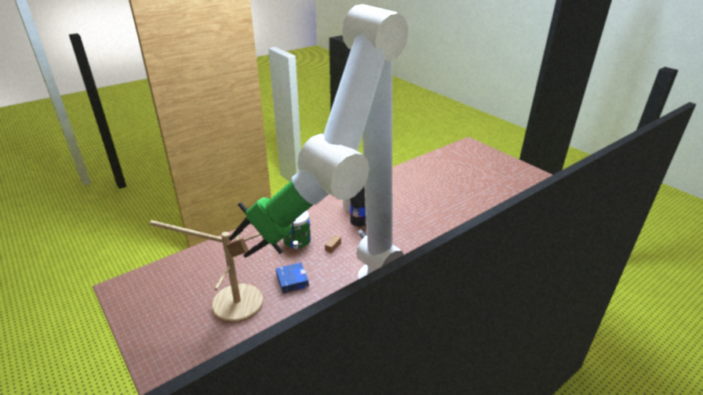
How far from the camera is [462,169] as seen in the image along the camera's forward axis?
1.878 metres

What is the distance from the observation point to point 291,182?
84.5cm

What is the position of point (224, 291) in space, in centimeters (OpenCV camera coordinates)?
(-34.9, 25.8, 128.1)

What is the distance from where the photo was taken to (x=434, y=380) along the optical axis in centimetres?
108.7

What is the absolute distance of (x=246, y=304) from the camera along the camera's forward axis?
4.069ft

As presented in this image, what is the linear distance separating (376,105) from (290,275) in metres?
0.584

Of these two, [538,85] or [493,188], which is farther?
[538,85]

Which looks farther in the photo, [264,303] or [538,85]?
[538,85]

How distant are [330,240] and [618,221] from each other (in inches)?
35.02

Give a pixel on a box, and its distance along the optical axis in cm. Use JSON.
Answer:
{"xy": [292, 277], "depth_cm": 130.8}

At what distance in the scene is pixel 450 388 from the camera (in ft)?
3.861

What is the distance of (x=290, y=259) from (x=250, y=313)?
0.798 ft

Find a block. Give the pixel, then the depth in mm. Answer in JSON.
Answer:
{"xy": [333, 244], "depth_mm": 1436}

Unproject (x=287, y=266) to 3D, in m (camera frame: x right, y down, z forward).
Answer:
(-0.185, 0.199, 1.349)

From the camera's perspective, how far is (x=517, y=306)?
121.3 cm

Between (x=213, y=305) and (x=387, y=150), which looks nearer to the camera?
(x=387, y=150)

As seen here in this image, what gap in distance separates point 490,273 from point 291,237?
64.0 cm

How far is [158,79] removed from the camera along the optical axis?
216.7cm

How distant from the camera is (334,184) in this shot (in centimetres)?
78.8
